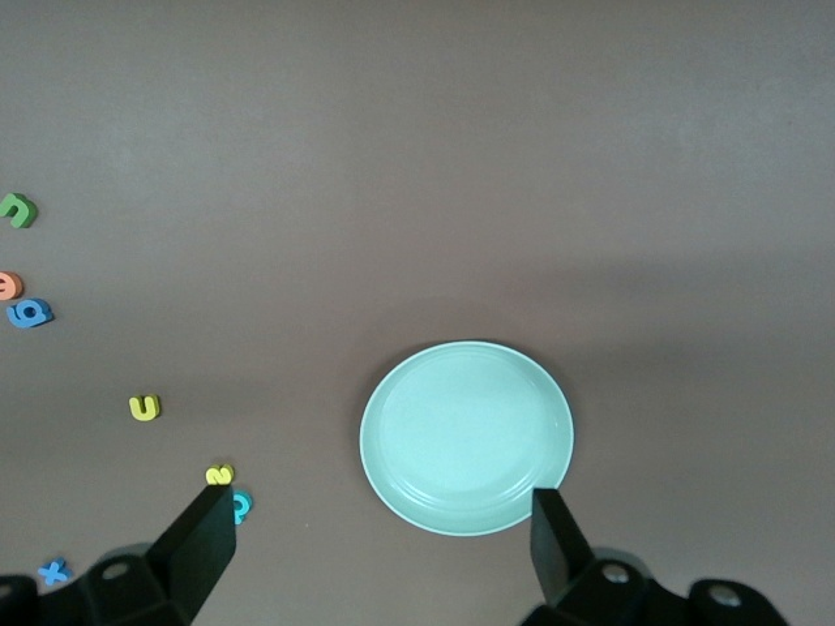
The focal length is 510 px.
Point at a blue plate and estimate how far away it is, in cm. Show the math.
Location: (467, 429)
Opposite edges: (393, 510), (538, 365)
Apparent size = sqrt((538 - 393)**2 + (510 - 365)**2) = 205 px
True size ~ 19.9 cm
Distance from the camera = focal length * true size / apparent size = 510 * 19.9 / 205 = 49.5 cm
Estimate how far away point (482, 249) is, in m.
0.45
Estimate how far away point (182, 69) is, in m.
0.42
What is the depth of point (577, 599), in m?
0.10
